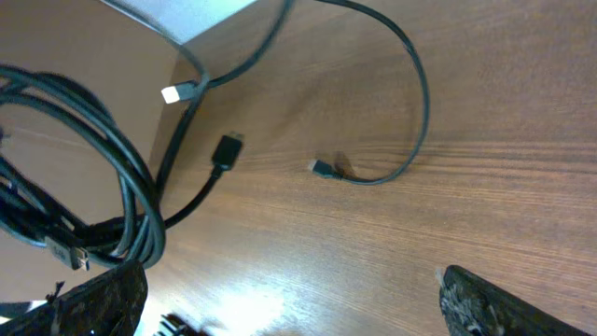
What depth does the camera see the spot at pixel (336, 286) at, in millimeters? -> 388 millimeters, roughly.
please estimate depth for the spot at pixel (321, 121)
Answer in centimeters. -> 47.8 centimeters, roughly.
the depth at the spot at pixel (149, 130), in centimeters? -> I'd say 93.5 centimeters.
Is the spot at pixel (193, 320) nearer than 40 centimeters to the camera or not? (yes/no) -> no
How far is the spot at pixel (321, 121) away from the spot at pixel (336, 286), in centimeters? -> The distance is about 24.2 centimeters.
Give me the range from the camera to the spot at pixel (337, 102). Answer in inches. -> Approximately 18.4 inches.
